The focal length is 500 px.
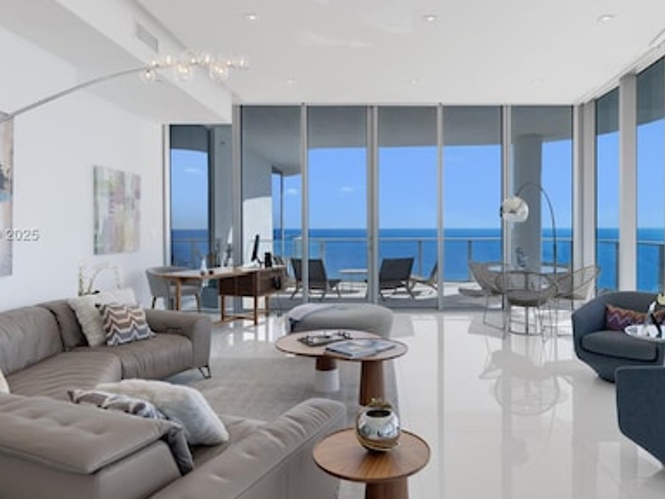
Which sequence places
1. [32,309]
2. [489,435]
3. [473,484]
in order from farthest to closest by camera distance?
1. [32,309]
2. [489,435]
3. [473,484]

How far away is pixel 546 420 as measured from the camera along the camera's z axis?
333 cm

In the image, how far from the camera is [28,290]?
4302 mm

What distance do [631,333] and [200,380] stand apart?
11.3 ft

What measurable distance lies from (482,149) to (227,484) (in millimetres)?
6818

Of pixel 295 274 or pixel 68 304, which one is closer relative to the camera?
pixel 68 304

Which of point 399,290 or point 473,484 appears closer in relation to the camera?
point 473,484

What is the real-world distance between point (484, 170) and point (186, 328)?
5.10 meters

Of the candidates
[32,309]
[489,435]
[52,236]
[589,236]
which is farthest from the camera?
[589,236]

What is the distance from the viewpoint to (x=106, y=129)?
5644 millimetres

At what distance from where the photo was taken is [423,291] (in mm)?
8006

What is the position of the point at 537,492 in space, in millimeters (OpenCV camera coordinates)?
(1030, 1210, 2438)

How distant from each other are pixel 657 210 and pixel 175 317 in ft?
16.2

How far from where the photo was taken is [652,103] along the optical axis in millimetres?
5426

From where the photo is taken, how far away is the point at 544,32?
14.6 feet

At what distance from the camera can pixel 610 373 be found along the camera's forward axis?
3900mm

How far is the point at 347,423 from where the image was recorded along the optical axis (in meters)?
3.36

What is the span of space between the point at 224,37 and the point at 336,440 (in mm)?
4055

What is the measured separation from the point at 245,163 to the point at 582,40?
15.7ft

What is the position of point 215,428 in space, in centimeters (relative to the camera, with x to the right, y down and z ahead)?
(-48, 74, 214)

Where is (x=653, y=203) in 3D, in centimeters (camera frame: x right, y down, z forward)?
(357, -51, 523)

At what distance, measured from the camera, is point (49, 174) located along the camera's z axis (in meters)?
4.53

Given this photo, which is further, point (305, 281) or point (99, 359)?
point (305, 281)
